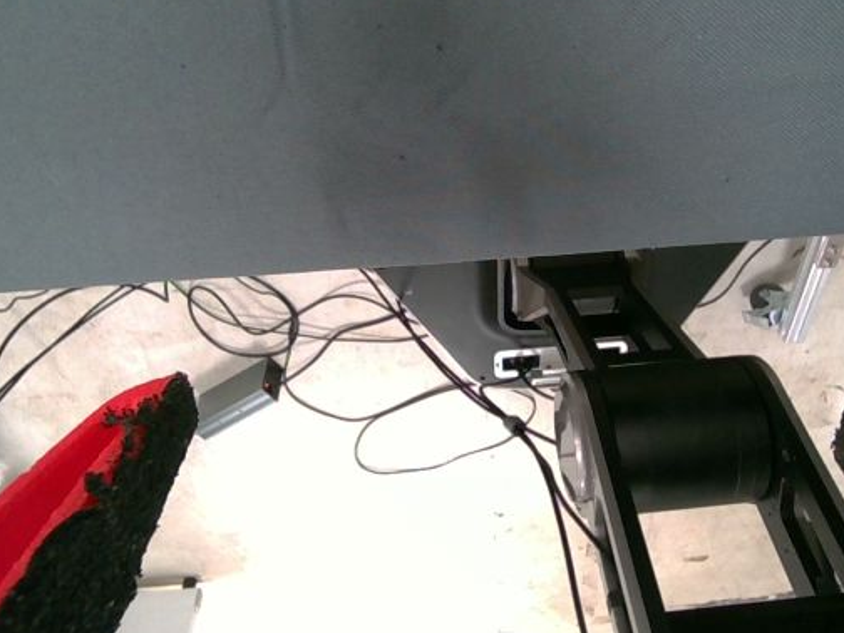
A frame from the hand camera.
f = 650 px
Q: Quick check: width of the black cylinder at column 690, row 417 in centimetres? No need to be exact.
A: 12
